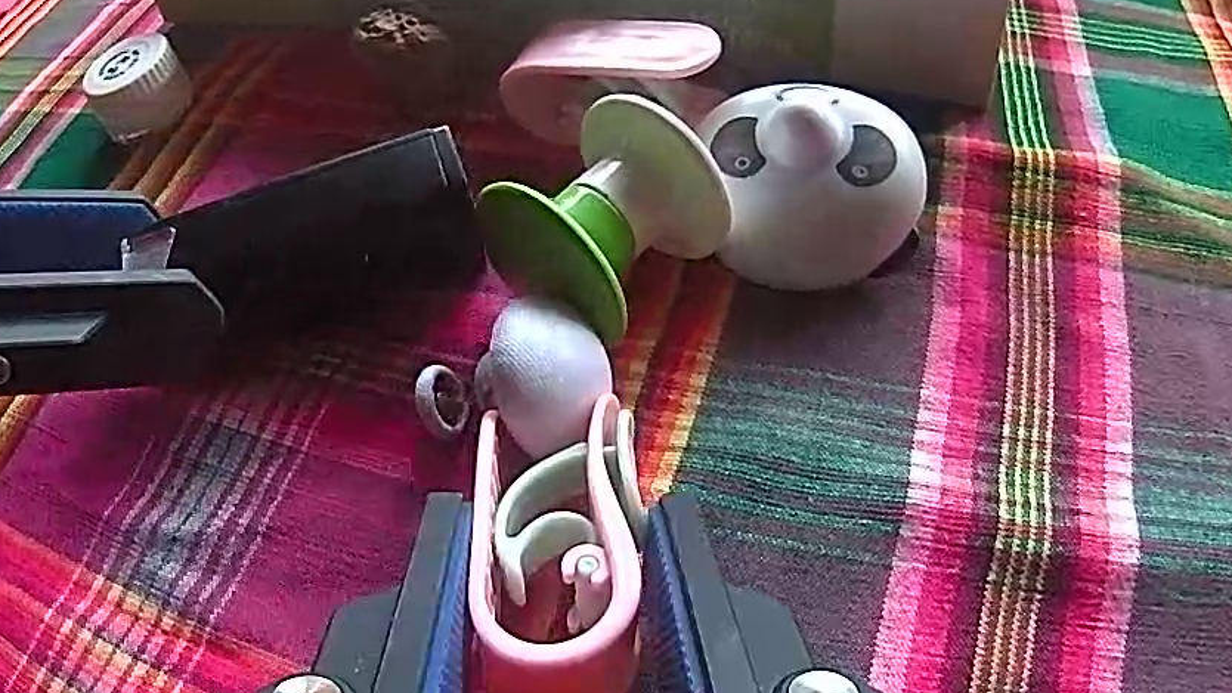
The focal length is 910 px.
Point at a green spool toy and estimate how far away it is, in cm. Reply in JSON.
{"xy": [650, 188], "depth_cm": 15.4}
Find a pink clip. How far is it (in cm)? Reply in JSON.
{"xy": [569, 681], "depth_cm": 10.2}
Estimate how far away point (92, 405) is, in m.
0.169
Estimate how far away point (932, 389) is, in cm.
14.5
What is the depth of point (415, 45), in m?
0.195
